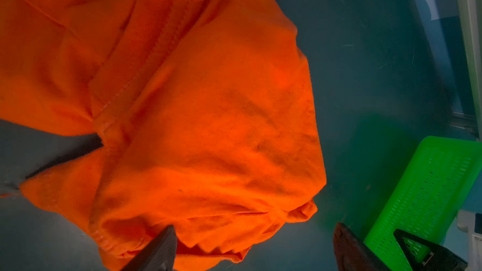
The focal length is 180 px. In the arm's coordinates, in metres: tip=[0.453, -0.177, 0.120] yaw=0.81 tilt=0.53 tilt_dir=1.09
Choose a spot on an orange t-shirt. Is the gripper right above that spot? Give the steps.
Orange t-shirt: pixel (149, 52)
Going straight down, the gripper lands at: (222, 173)
Error right in the image ≈ -0.033 m
Error up in the image ≈ 0.079 m
Image right, in the arm's axes = (cos(yaw), sin(yaw)) = (cos(0.81), sin(0.81)) = (0.689, 0.724)
Image up, in the arm's axes = (-sin(yaw), cos(yaw)) = (-0.724, 0.689)
Move = error right × image right + error up × image up = -0.033 × (0.689, 0.724) + 0.079 × (-0.724, 0.689) = (-0.080, 0.031) m
Target = tip + move = (0.453, -0.177) + (-0.080, 0.031) = (0.373, -0.146) m
Distance to move = √((-0.080)² + 0.031²) = 0.086 m
Lined up (within 0.02 m)? 0.086 ≥ 0.02, so no
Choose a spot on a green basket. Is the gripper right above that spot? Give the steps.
Green basket: pixel (432, 189)
Going straight down, the gripper lands at: (222, 173)
Error right in the image ≈ 0.420 m
Error up in the image ≈ -0.162 m
Image right, in the arm's axes = (cos(yaw), sin(yaw)) = (cos(0.81), sin(0.81)) = (0.689, 0.724)
Image up, in the arm's axes = (-sin(yaw), cos(yaw)) = (-0.724, 0.689)
Move = error right × image right + error up × image up = 0.420 × (0.689, 0.724) + (-0.162) × (-0.724, 0.689) = (0.407, 0.192) m
Target = tip + move = (0.453, -0.177) + (0.407, 0.192) = (0.860, 0.015) m
Distance to move = √(0.407² + 0.192²) = 0.450 m
Lined up (within 0.02 m)? 0.450 ≥ 0.02, so no
